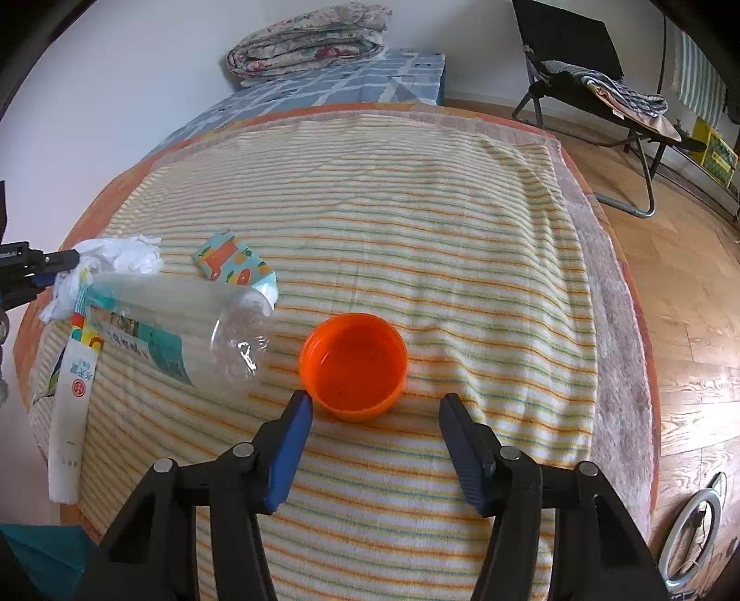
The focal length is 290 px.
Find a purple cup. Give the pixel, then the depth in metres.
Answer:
not visible
